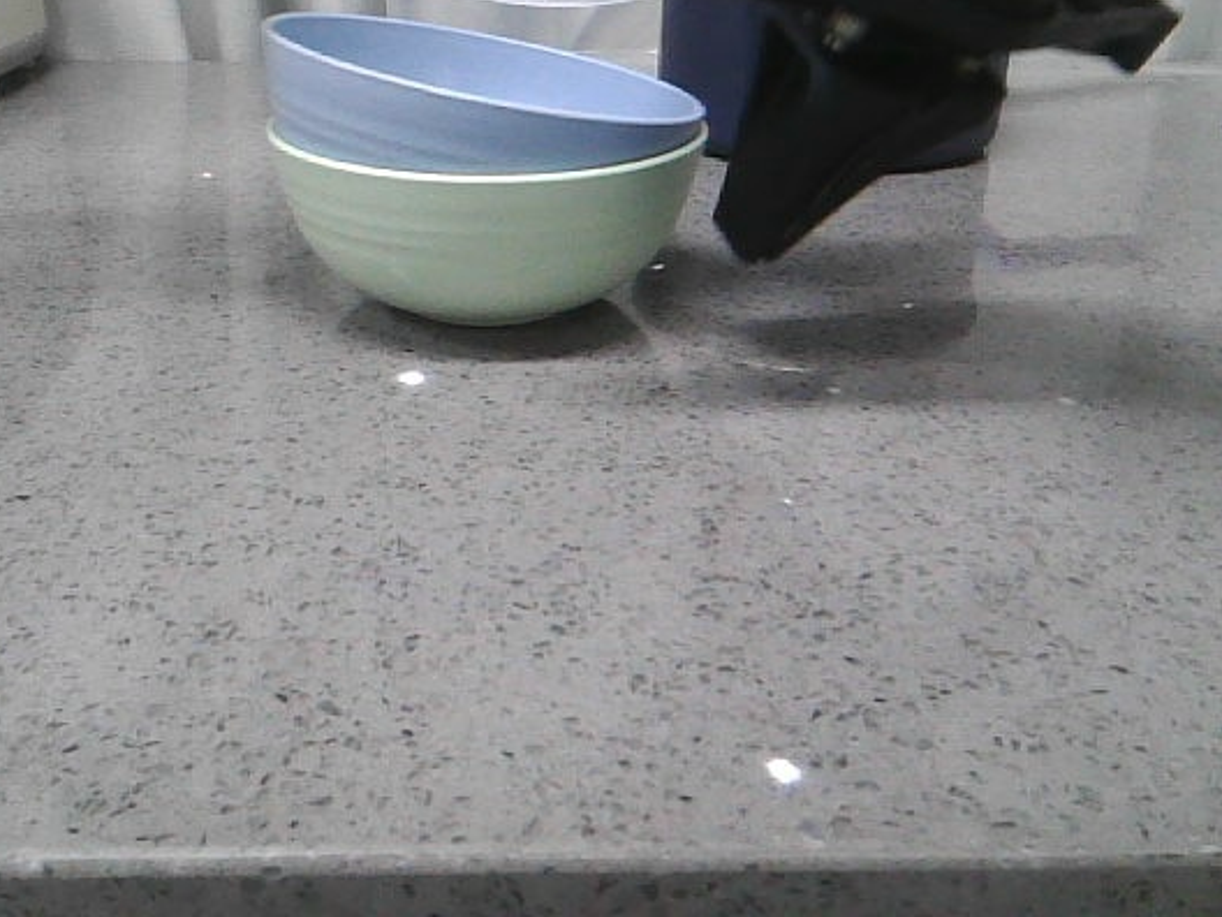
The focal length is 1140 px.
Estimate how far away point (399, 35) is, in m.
0.393
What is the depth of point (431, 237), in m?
0.300
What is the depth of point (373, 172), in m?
0.297
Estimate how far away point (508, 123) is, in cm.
28.3
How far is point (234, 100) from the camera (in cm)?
76.7
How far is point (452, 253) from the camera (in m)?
0.302
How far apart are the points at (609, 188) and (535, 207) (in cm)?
2.1
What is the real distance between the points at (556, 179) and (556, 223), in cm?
1.2
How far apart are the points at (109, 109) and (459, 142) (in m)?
0.542
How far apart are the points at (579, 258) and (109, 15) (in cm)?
54.2
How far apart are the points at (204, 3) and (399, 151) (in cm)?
57.9
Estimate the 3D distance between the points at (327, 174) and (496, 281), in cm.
5.3
